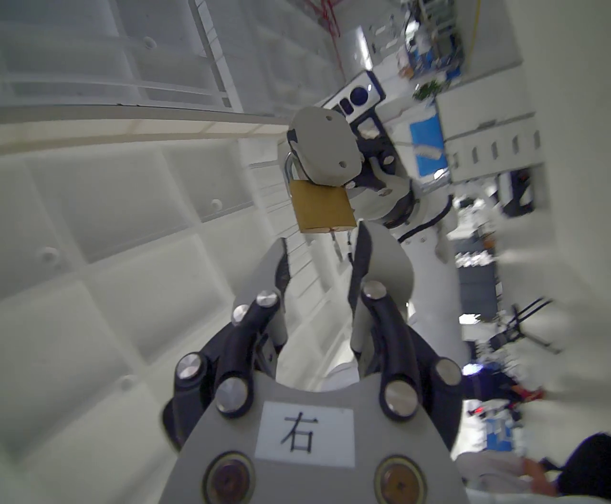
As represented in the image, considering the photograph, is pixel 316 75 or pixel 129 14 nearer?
pixel 129 14

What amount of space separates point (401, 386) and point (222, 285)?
3129 mm

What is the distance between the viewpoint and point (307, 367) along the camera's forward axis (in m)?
3.855

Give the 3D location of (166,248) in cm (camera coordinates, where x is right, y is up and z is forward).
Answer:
(-153.5, -8.6, 245.6)

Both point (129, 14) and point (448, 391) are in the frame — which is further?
point (129, 14)

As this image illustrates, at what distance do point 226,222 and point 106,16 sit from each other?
2.609 m

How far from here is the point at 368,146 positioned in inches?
6.45

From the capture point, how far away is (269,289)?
0.302ft

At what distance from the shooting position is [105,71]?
2.139 m

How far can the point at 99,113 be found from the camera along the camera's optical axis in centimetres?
174.1

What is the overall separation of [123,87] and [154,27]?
1029mm

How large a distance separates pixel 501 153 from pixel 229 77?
3.361 meters

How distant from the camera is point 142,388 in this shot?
2.068 m

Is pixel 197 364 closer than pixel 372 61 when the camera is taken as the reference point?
Yes

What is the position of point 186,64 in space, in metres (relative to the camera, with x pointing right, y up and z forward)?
(-1.584, 2.314, 2.863)

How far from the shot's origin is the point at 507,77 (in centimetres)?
155.0

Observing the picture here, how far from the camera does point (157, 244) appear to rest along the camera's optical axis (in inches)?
93.65

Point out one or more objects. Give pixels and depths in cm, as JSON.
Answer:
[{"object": "padlock", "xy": [321, 205], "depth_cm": 14.3}]
